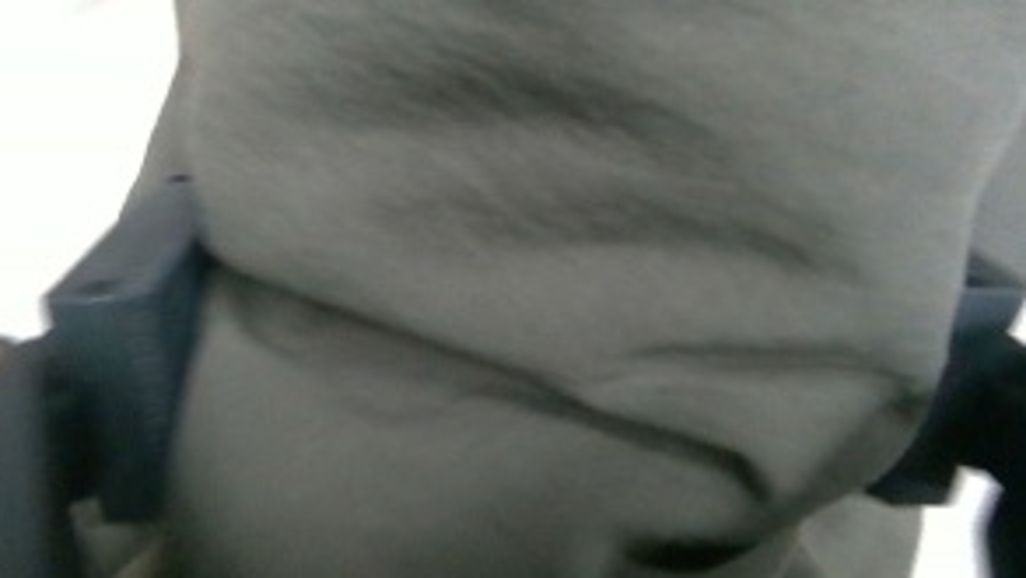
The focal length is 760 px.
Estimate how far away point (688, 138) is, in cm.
6.9
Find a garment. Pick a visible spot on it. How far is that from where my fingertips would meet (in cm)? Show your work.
Where the fingertips would meet: pixel (500, 223), depth ≈ 10.8 cm
Garment: pixel (607, 82), depth ≈ 7.0 cm
Ahead = object depth - fingertip depth = 7.0 - 10.8 = -3.8 cm
Right of the fingertips ≈ 0.8 cm
Down from the fingertips ≈ -1.1 cm
Straight-line distance = √(ahead² + right² + down²) = √((-3.8)² + 0.8² + (-1.1)²) = 4.0 cm
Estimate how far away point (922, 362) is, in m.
0.073
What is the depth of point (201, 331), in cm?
8.5
